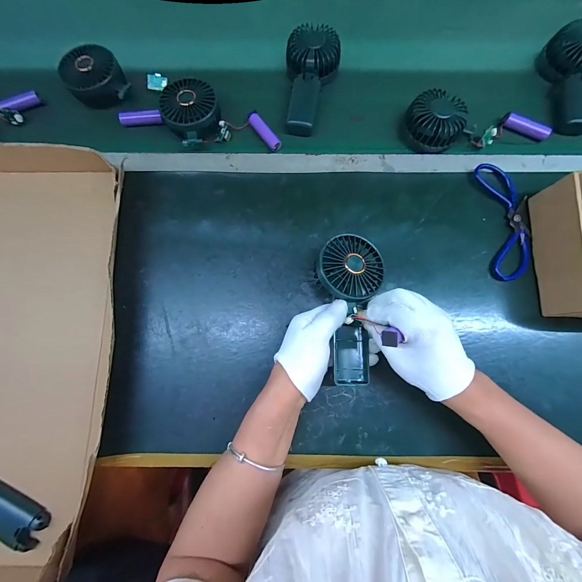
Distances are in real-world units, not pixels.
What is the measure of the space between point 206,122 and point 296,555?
51.8cm

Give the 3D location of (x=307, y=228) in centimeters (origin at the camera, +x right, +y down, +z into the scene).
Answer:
(2.3, -9.0, 40.2)

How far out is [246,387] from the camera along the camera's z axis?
36.5 cm

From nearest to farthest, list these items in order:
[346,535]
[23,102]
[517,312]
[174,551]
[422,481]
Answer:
[346,535], [422,481], [174,551], [517,312], [23,102]

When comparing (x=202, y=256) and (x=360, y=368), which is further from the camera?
(x=202, y=256)

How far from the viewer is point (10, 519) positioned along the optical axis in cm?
31.3

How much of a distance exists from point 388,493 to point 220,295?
0.288 metres

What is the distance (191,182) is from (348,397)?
0.378 metres

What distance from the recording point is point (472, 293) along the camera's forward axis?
38.4 cm

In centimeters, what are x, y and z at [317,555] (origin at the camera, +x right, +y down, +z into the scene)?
(1.8, 18.4, 19.4)

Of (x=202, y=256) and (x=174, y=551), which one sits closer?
(x=174, y=551)

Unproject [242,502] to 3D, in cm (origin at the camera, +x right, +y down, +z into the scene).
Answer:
(-5.1, 22.2, 29.2)

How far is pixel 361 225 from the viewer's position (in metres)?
0.399

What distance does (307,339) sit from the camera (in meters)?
0.296

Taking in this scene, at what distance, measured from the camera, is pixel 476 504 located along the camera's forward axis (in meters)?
0.221

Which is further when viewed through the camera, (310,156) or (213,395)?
(310,156)

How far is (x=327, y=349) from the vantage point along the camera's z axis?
0.300 meters

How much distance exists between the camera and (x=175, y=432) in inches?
14.26

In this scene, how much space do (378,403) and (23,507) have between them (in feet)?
1.426

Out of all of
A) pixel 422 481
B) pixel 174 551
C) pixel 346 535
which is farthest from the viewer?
pixel 174 551

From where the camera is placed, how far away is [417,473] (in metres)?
0.265

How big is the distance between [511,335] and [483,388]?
0.138 m

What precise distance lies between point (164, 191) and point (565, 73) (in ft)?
2.141
